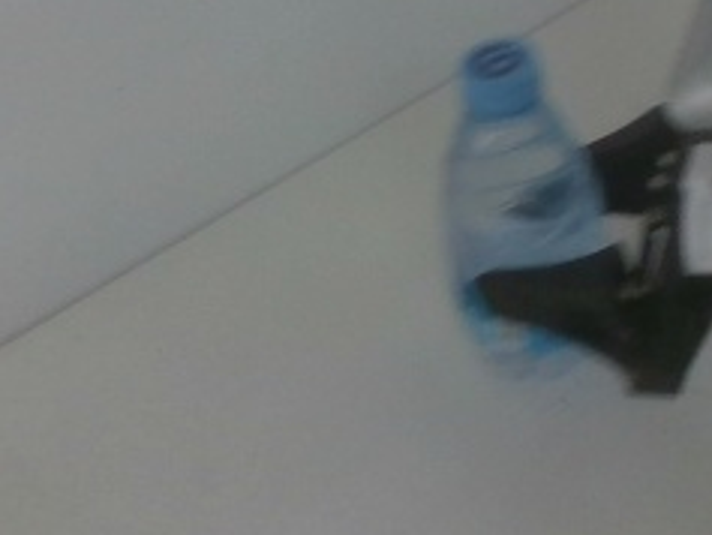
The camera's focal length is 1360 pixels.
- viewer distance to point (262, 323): 695 mm.
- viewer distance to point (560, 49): 796 mm.
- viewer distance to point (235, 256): 729 mm.
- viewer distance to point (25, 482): 652 mm.
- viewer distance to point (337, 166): 764 mm.
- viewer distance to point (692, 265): 492 mm.
